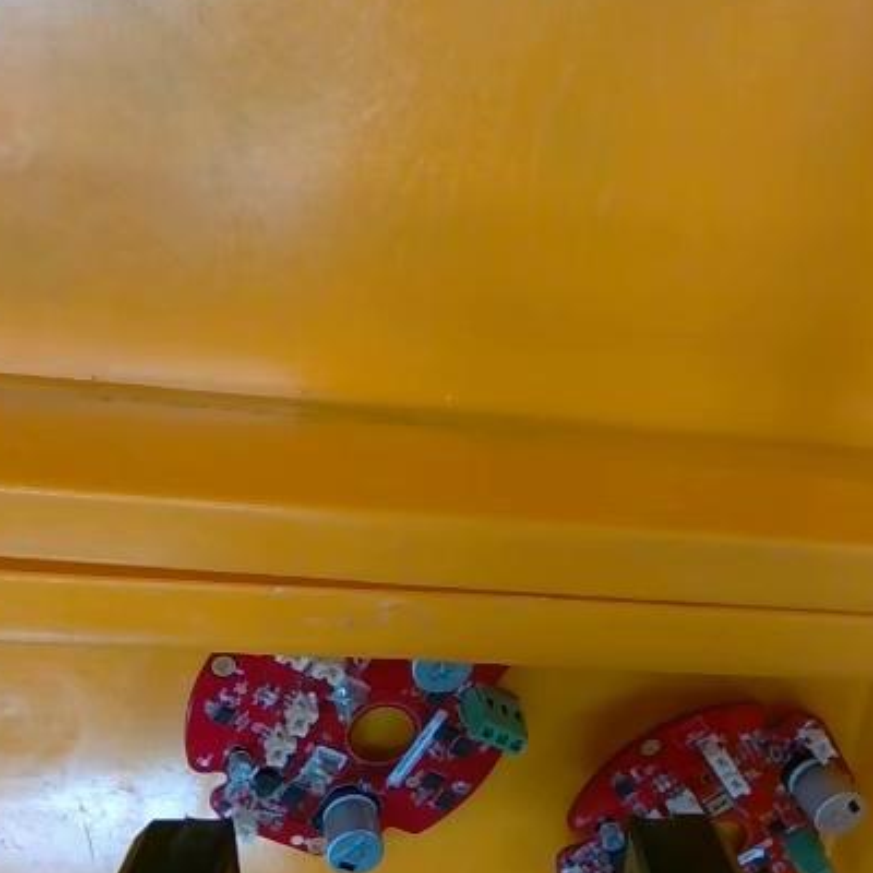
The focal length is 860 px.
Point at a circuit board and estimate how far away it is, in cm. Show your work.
Location: (278, 745)
Opposite edges: (187, 750), (497, 761)
Apparent size = sqrt((497 - 187)**2 + (761 - 750)**2) = 310 px
True size ~ 8.8 cm
Depth = focal length * true size / apparent size = 860 * 8.8 / 310 = 24.4 cm
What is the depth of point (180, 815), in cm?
25.2
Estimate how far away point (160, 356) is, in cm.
21.6
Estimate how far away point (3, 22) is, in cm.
19.3
